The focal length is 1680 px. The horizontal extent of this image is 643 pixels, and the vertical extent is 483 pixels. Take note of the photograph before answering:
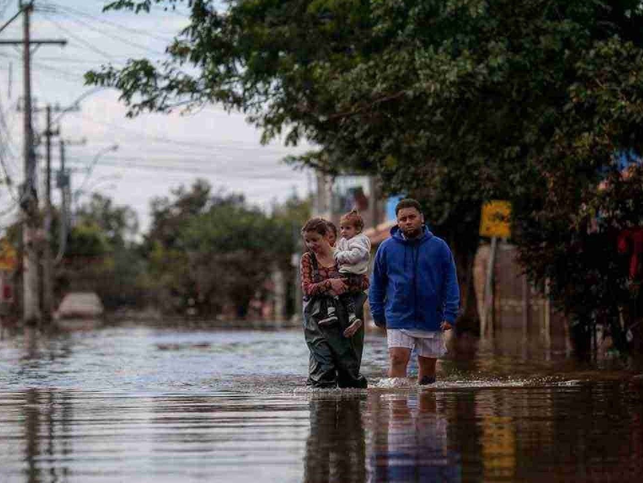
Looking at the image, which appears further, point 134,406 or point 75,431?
point 134,406

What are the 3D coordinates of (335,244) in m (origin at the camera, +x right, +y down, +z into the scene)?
(0.13, 0.03, 14.92)

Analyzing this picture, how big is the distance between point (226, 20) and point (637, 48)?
8.48m

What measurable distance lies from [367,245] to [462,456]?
5597 mm

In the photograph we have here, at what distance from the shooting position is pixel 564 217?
2018 centimetres

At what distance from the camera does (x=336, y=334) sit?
14.3m

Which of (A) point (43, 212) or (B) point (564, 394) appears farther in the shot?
(A) point (43, 212)

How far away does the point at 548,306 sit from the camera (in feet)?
113

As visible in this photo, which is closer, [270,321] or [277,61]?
[277,61]

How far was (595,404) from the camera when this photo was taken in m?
11.9

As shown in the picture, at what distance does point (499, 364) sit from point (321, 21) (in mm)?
9009

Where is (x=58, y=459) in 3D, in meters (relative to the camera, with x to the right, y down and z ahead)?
(-1.34, 1.11, 8.54)

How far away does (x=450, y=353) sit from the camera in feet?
80.4

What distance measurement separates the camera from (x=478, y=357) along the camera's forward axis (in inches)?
909

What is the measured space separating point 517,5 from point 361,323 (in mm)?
9443

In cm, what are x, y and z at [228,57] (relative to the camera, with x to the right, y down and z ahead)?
(-154, -303, 2766)

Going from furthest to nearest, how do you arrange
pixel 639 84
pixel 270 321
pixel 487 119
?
pixel 270 321 → pixel 487 119 → pixel 639 84

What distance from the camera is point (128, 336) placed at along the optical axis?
4182 cm

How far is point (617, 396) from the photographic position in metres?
12.7

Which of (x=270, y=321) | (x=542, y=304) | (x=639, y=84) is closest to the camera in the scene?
(x=639, y=84)

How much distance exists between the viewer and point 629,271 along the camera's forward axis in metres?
20.6

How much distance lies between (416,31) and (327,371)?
9355mm

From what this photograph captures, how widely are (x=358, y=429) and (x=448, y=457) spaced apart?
1.63m
